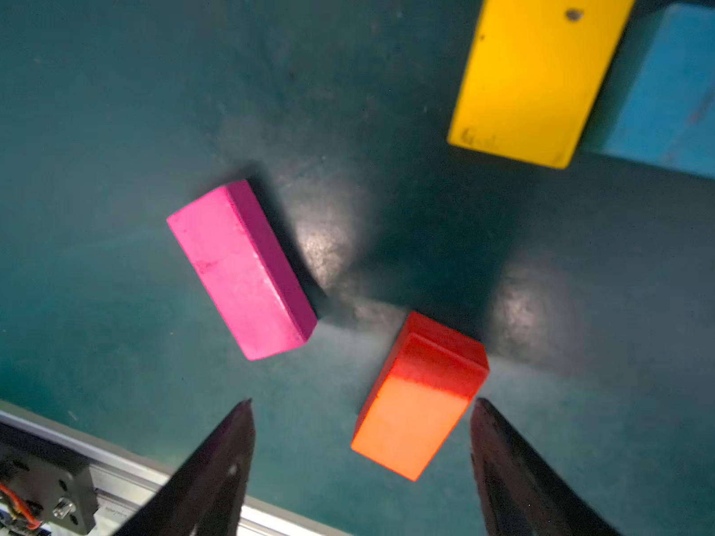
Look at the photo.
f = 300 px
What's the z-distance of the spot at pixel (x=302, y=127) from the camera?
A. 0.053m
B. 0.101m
B.
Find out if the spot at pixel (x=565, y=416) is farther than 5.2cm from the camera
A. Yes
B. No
A.
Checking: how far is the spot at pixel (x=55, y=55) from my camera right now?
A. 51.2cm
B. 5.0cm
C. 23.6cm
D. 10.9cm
D.
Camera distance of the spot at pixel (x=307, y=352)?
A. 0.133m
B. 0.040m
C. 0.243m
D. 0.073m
A.
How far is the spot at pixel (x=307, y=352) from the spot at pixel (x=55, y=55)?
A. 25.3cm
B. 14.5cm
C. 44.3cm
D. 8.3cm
B.
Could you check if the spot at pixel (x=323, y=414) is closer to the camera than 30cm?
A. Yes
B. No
A.
